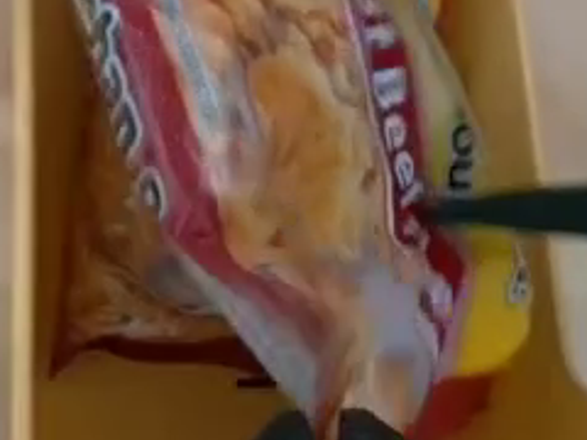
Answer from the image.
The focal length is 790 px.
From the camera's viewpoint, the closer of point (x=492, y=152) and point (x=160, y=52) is point (x=160, y=52).
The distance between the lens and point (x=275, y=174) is 5.1 inches.
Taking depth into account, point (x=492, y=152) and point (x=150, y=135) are 5.2 inches apart.
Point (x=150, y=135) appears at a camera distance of 4.9 inches.
